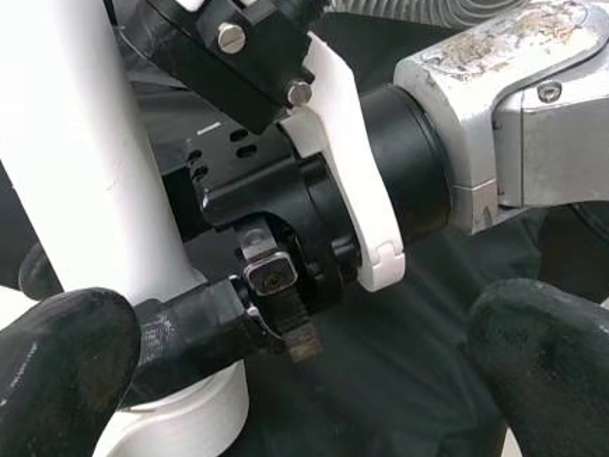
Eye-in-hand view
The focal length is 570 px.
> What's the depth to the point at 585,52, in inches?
6.1 inches
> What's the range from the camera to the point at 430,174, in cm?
16.4 centimeters
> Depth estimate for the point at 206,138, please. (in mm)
175 millimeters
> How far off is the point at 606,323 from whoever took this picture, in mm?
77 millimeters
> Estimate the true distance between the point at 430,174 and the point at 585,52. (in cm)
4.8 centimeters
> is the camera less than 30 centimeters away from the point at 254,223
yes
